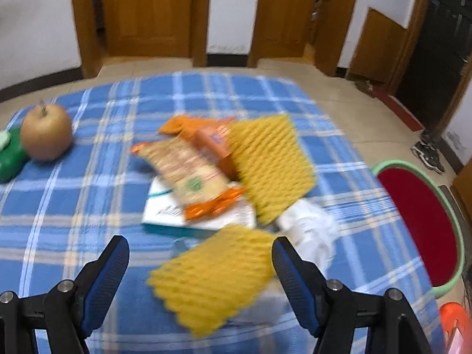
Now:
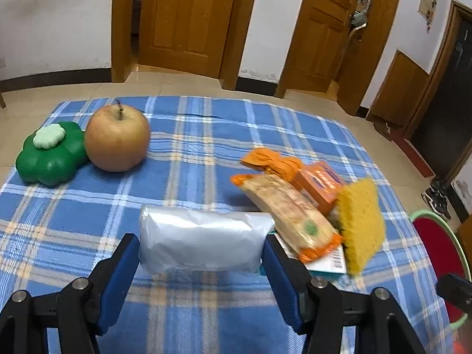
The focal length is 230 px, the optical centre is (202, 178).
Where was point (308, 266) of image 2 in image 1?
[200, 224]
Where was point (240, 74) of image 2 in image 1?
[208, 50]
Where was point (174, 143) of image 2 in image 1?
[99, 127]
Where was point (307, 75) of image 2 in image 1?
[279, 42]
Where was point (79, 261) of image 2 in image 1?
[20, 236]
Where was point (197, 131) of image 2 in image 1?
[123, 112]
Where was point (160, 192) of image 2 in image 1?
[82, 171]
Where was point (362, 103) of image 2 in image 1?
[339, 64]
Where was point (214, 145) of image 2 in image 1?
[134, 122]
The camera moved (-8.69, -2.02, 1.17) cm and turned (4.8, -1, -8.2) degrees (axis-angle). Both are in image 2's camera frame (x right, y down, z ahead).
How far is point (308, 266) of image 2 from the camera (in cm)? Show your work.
Match in image 1: (200, 224)
Lens distortion: too large to triangulate
Depth: about 15.8 cm
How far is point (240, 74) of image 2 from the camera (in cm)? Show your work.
Match in image 1: (208, 50)
Lens distortion: too large to triangulate
Depth: about 165.8 cm
